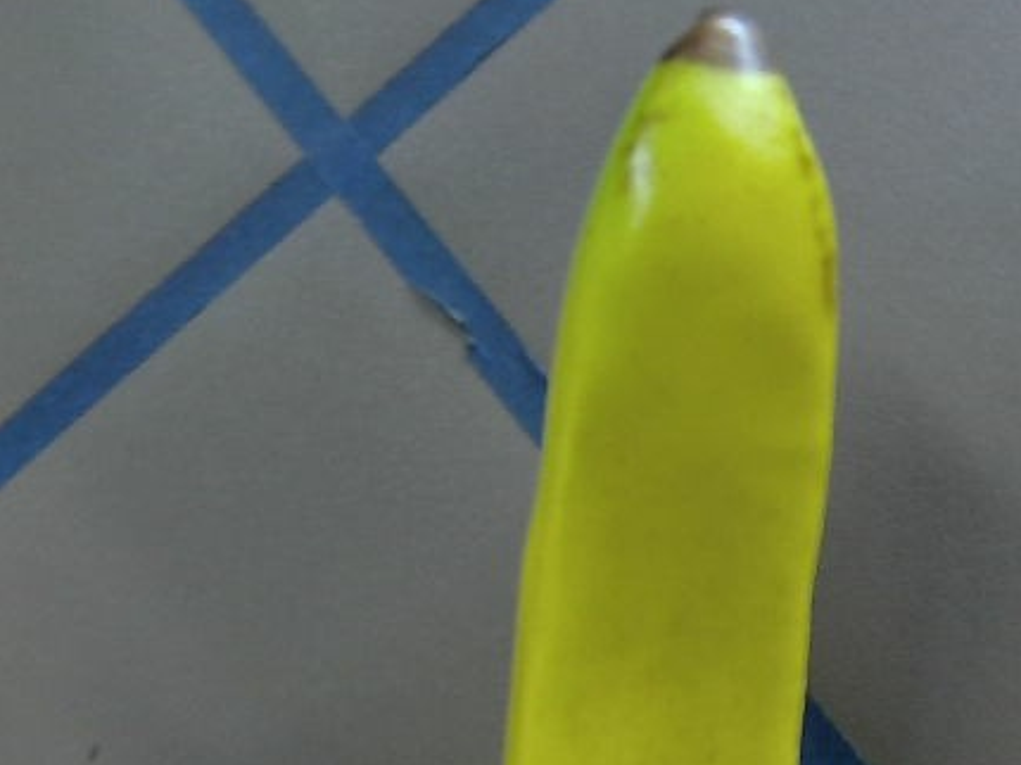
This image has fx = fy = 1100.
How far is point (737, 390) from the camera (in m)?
0.120
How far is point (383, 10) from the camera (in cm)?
21.7
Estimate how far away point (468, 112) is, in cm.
21.2
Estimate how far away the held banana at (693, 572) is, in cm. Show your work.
Actual span ≈ 3.4 cm
Edge pixels: (526, 559), (813, 582)
Span in pixels = √((813 − 526)² + (582 − 559)²) = 288 px
Distance from the camera = focal length × actual span / span in pixels = 1100 × 3.4 / 288 = 13.0 cm
